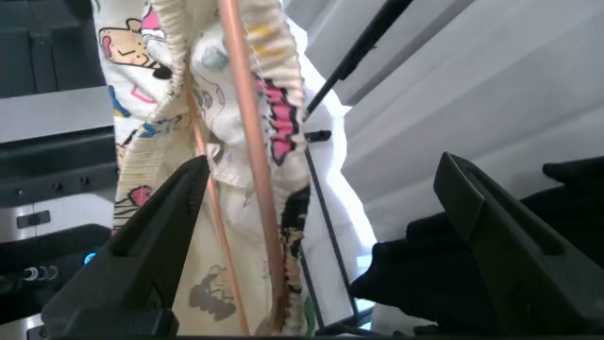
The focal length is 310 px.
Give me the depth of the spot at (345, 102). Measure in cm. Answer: 134.2 cm
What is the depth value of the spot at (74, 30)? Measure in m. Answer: 0.347 m
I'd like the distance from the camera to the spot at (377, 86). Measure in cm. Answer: 114.5 cm
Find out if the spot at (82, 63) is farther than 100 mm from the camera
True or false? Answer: true
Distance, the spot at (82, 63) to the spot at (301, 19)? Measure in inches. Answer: 49.5 in
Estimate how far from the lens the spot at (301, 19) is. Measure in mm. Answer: 1425 mm
